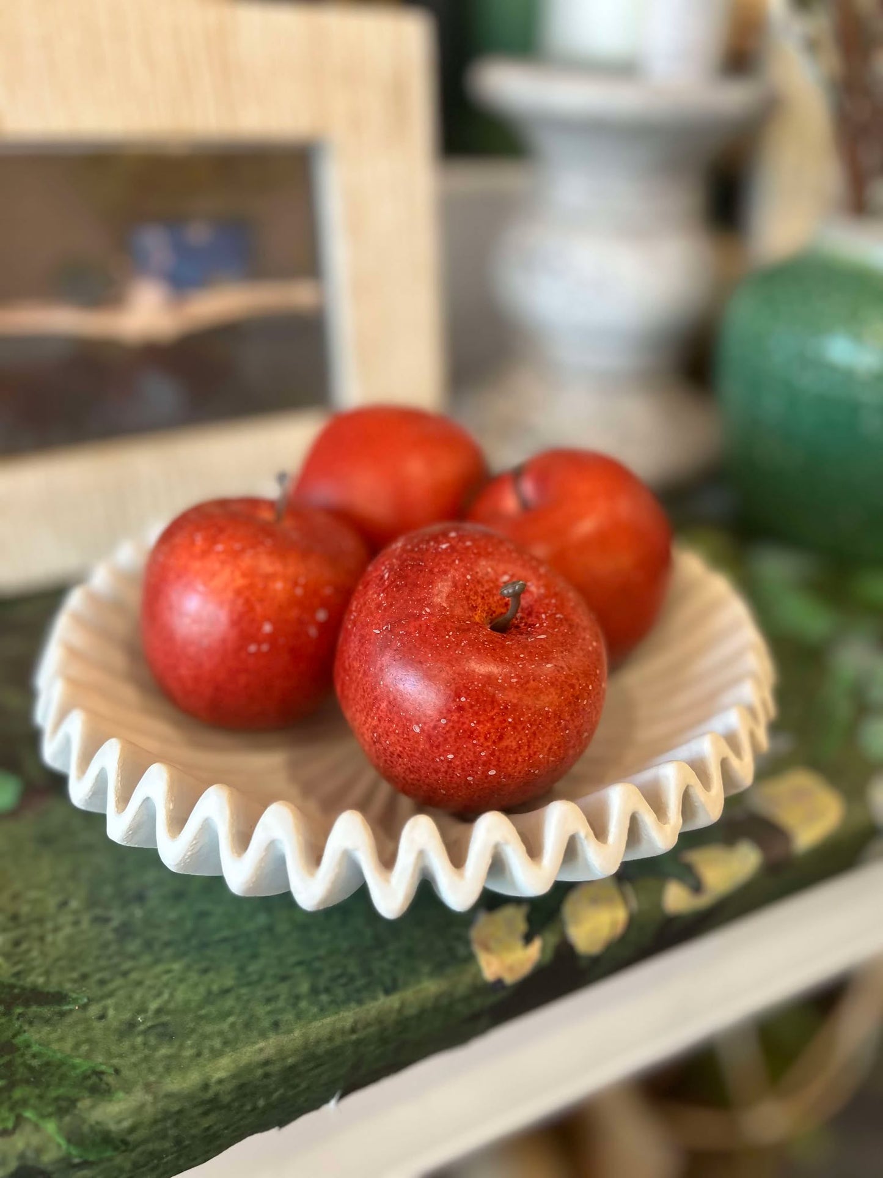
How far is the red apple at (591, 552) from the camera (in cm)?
37.5
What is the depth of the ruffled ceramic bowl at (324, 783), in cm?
31.3
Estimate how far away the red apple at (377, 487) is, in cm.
39.8
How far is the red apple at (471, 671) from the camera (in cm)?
29.0
